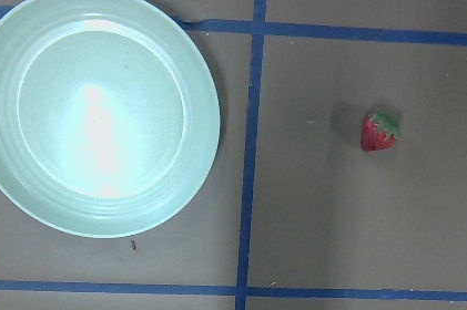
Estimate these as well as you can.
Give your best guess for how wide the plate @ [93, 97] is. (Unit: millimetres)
195 millimetres
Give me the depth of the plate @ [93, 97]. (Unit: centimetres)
42.2 centimetres
